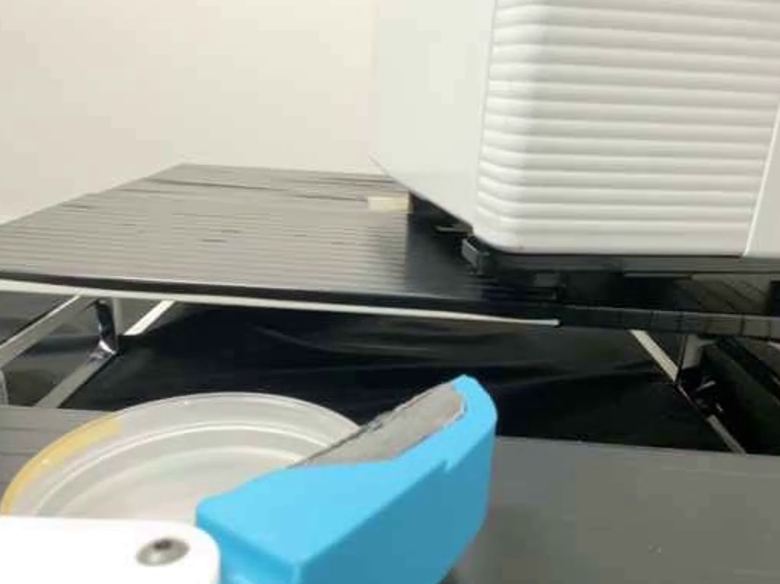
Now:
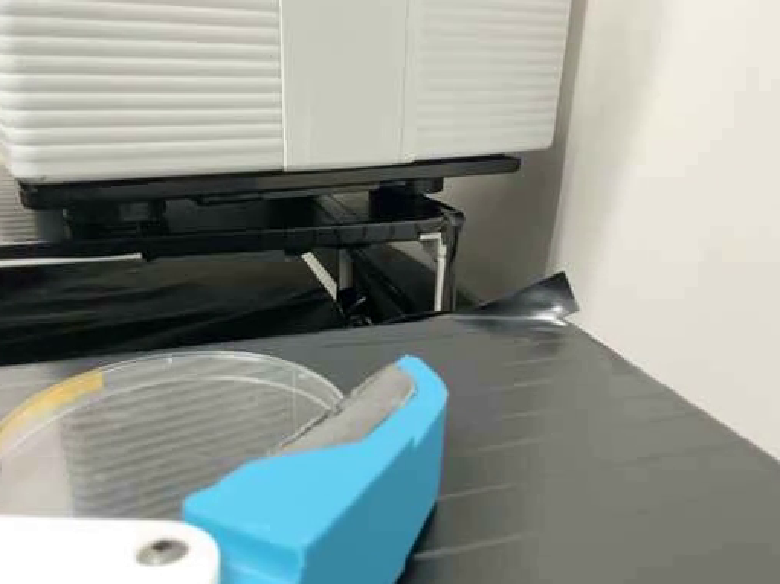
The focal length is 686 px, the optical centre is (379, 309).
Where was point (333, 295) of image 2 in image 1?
[670, 372]
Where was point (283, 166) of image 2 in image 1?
[742, 252]
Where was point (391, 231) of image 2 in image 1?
out of view
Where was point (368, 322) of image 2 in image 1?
[718, 410]
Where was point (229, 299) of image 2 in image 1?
[555, 358]
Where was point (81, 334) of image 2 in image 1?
[421, 372]
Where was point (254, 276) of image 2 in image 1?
[576, 337]
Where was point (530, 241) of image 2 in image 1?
out of view
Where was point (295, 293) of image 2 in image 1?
[620, 362]
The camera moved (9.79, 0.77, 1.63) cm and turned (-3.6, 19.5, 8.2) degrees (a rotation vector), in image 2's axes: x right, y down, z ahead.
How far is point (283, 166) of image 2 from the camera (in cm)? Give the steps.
In image 1: (742, 252)
Lens distortion: small
Corrected for the turn = (742, 252) rotated by (3.6, -19.5, -8.2) degrees = (469, 186)
Disparity in x = 469 - 283 = 186 px
Pixels from centre = 469 - 379 = 90 px
Depth = (focal length · move right - pixels from centre · move ahead) / disparity = (686 · 9.79 - 90 · 1.63) / 186 = (6715.94 - 146.7) / 186 = 6569.24 / 186 = 35.3 cm
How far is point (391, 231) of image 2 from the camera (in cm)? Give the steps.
In image 1: out of view, so can't triangulate
Depth by eye ≈ 42.6 cm
